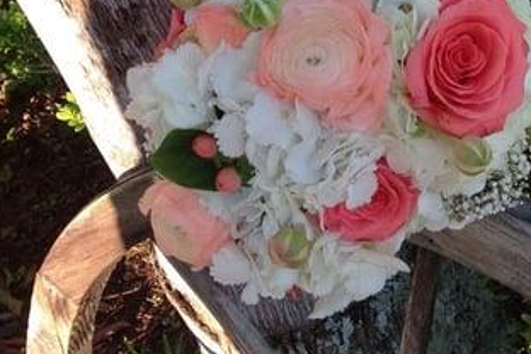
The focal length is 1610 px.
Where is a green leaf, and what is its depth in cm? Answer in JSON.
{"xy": [184, 160], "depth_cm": 88.2}
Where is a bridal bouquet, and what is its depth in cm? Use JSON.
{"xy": [344, 92], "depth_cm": 82.9}
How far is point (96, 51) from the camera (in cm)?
107.2
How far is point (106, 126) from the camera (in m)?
1.149
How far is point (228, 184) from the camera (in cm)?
87.6
